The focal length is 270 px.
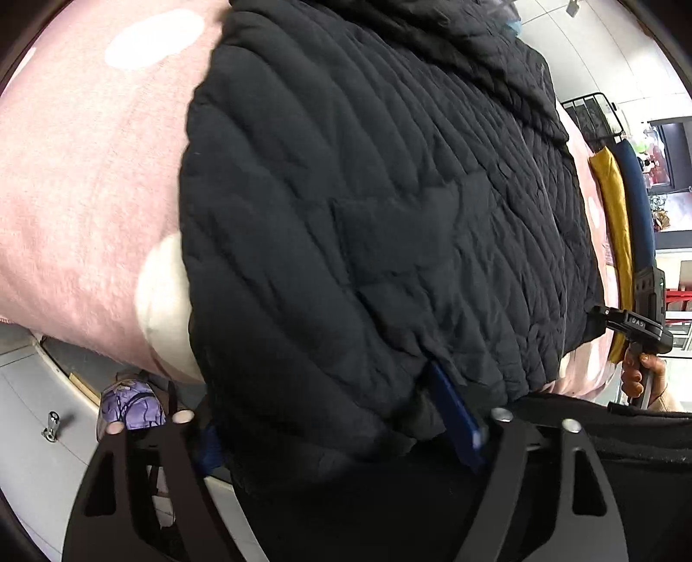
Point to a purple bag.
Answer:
[130,404]

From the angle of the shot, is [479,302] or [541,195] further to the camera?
[541,195]

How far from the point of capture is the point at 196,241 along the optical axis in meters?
0.077

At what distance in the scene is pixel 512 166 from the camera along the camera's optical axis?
0.518ft

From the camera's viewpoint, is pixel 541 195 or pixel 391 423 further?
pixel 541 195

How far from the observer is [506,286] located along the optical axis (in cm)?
13.8

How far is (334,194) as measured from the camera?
92 mm

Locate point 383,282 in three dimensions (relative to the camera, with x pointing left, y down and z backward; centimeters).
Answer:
(-1.5, -0.4, -10.2)

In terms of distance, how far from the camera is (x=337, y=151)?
89 mm

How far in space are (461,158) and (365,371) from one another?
0.394 feet

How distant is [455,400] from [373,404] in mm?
31

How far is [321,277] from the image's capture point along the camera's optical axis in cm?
8.4

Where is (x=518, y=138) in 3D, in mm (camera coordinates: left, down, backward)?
(-171, -152, -187)

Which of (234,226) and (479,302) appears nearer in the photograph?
(234,226)

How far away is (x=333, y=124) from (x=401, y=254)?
0.189 feet

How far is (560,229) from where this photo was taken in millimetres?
214

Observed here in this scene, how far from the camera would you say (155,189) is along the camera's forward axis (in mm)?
79

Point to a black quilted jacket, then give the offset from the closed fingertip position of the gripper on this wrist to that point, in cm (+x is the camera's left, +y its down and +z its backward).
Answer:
(368, 208), offset (-0.9, -6.5, 3.8)

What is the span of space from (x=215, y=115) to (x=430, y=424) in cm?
16.2
